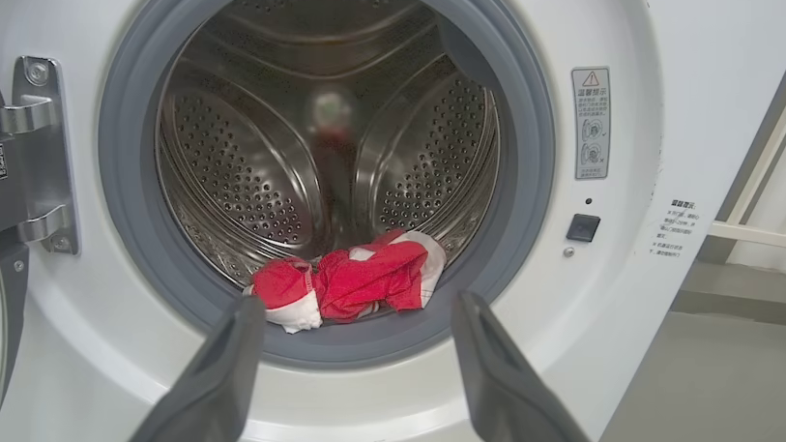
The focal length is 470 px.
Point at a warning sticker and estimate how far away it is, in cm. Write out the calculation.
Pixel: (590, 79)
Edges: (591, 67), (594, 178)
Apparent size = sqrt((594 - 591)**2 + (178 - 67)**2) = 111 px
True size ~ 7.9 cm
Distance from the camera = focal length * true size / apparent size = 470 * 7.9 / 111 = 33.5 cm
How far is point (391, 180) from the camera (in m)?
0.702
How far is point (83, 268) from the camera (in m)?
0.363
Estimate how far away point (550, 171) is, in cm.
34.6
